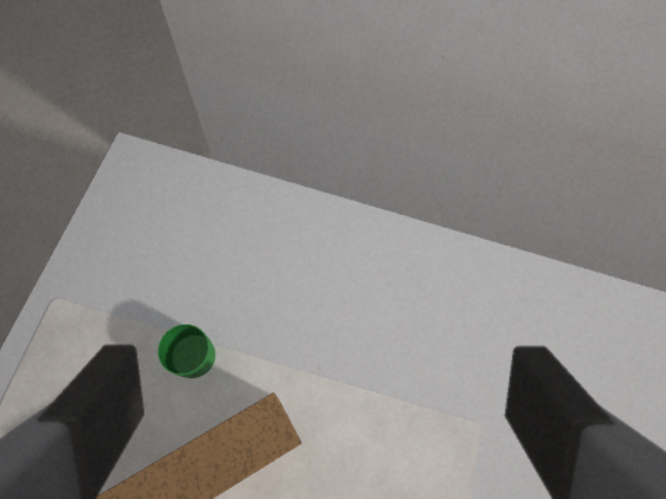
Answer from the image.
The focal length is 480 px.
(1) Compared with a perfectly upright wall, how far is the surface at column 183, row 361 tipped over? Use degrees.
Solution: 90 deg.
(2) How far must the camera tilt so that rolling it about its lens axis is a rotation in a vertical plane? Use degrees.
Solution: 69 deg.
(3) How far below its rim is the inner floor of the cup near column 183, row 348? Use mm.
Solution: 47 mm.
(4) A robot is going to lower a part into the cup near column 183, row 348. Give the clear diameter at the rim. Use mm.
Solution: 48 mm.
